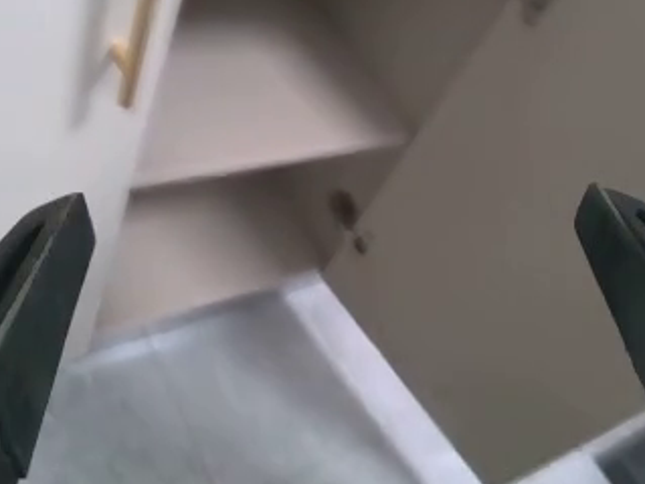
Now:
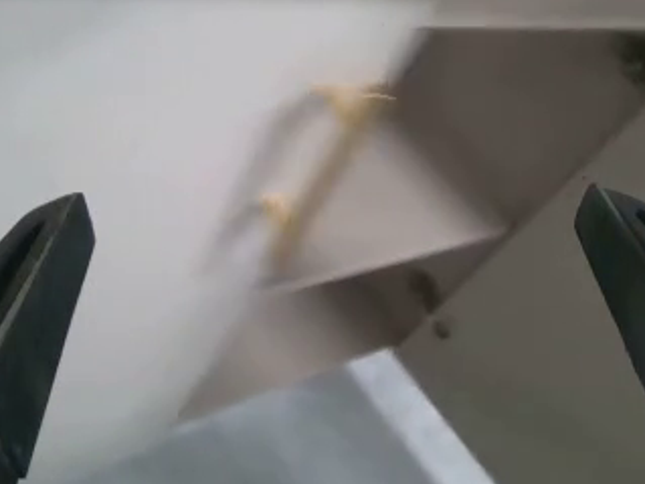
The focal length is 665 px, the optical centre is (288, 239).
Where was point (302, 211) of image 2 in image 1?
[135, 52]
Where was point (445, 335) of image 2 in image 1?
[364, 250]
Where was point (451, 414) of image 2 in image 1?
[372, 327]
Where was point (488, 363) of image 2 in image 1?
[399, 272]
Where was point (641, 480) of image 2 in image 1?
[536, 368]
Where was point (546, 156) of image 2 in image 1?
[434, 61]
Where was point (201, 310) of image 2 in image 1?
[70, 168]
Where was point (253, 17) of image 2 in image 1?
out of view
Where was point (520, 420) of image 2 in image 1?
[430, 324]
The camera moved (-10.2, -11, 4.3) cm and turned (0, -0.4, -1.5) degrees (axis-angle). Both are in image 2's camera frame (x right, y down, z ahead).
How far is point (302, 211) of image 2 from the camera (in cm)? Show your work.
In image 1: (135, 52)
Lens distortion: small
With the camera's turn undone = (135, 52) rotated by (0, 0.4, 1.5) degrees = (145, 48)
Shift in y = 48 - 211 = -163 px
Pixels from centre = 48 - 239 = -191 px
Depth = (focal length * move down - pixels from centre * move ahead) / shift = (665 * (-11) - (-191) * 4.3) / (-163) = (-7315 - (-821.3)) / (-163) = -6493.7 / (-163) = 39.8 cm
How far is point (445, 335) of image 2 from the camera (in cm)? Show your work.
In image 1: (364, 250)
Lens distortion: small
With the camera's turn undone = (364, 250) rotated by (0, 0.4, 1.5) degrees = (368, 252)
Shift in y = 252 - 335 = -83 px
Pixels from centre = 252 - 239 = 13 px
Depth = (focal length * move down - pixels from centre * move ahead) / shift = (665 * (-11) - 13 * 4.3) / (-83) = (-7315 - 55.9) / (-83) = -7370.9 / (-83) = 88.8 cm
